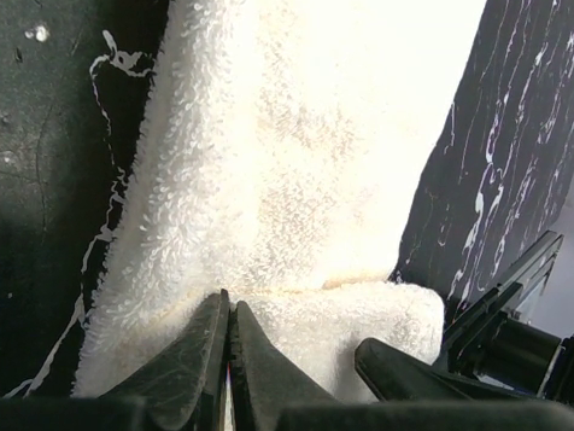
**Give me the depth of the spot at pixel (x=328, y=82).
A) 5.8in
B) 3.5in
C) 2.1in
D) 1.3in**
A

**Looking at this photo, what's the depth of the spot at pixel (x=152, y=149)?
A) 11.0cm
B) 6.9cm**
A

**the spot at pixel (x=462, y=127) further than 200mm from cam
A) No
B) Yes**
B

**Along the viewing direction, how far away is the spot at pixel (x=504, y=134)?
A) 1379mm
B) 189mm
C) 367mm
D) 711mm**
C

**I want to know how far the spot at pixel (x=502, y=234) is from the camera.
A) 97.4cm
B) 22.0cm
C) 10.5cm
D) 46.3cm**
D

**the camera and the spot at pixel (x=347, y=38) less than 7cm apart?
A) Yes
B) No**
B

